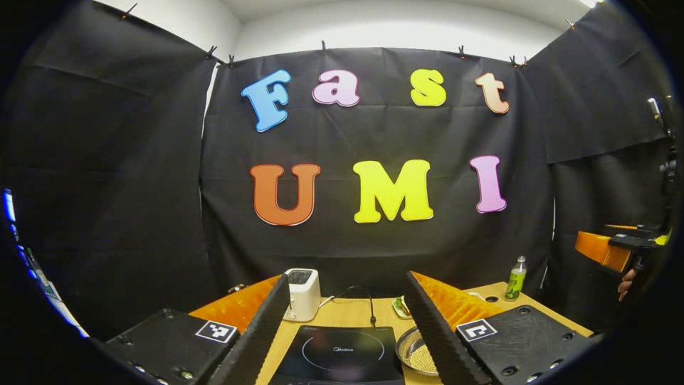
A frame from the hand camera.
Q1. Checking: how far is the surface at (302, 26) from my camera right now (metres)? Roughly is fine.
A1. 1.54 metres

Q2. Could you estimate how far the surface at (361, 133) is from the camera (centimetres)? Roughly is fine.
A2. 98 centimetres

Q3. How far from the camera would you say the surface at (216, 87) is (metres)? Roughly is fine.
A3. 1.01 metres

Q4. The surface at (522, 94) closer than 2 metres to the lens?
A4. yes

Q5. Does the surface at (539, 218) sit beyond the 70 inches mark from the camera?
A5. no

